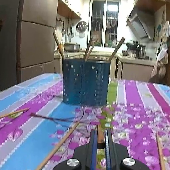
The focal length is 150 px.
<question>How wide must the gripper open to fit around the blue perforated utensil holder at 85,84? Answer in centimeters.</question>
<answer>Approx. 14.4 cm.</answer>
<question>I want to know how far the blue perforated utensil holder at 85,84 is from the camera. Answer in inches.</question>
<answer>Approx. 17.2 in.</answer>
